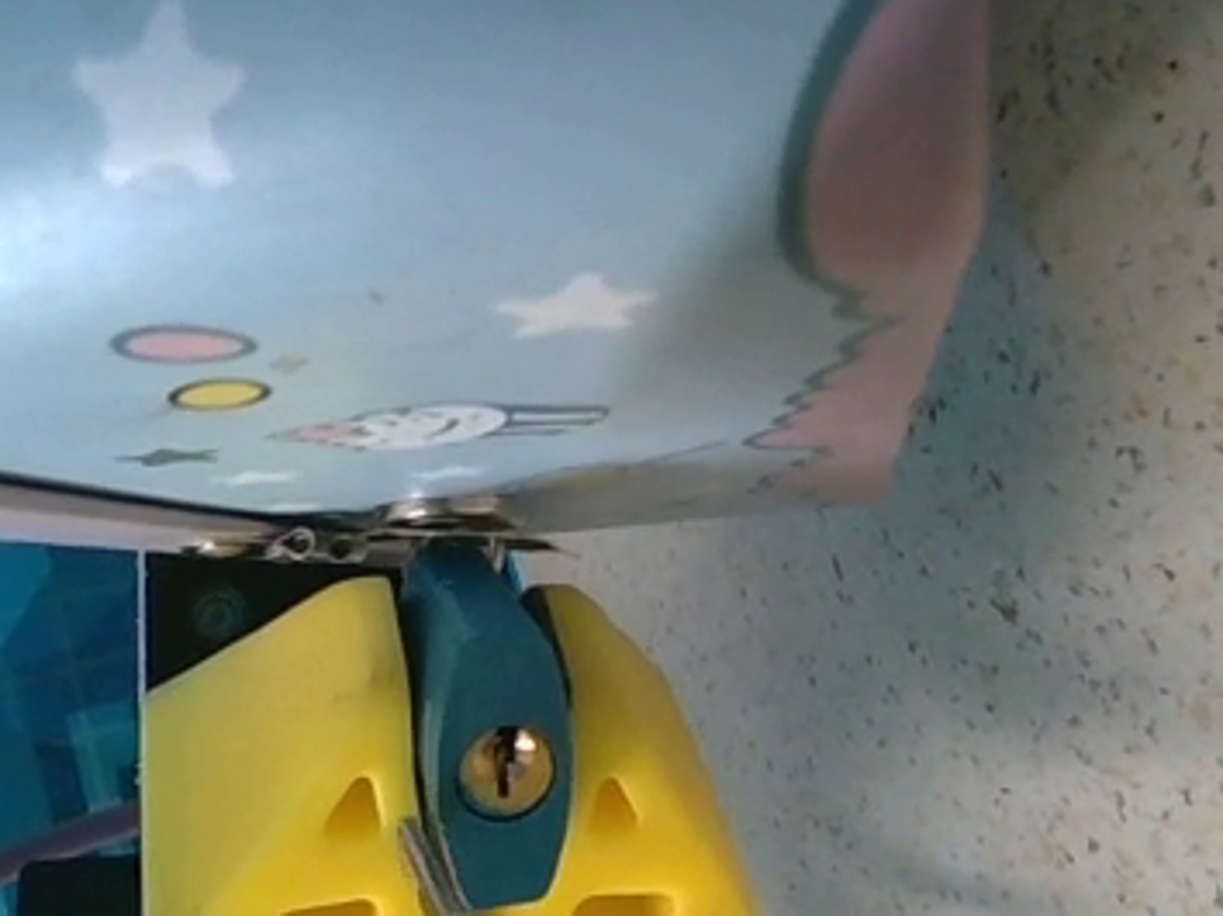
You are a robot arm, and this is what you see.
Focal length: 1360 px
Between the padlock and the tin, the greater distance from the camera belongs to the padlock.
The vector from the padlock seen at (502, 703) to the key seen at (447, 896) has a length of 1.9 centimeters.
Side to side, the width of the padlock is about 1.3 centimeters.
